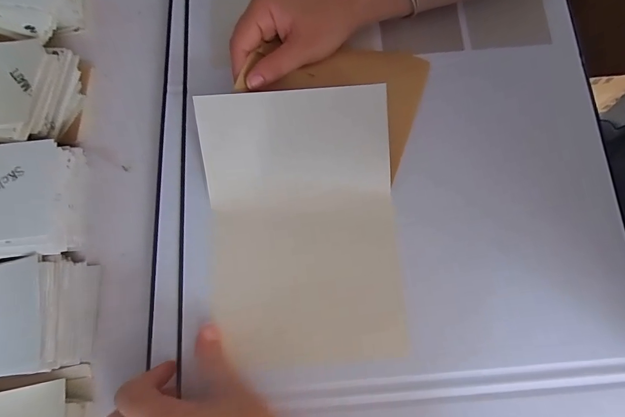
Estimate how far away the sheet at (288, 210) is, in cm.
29.6
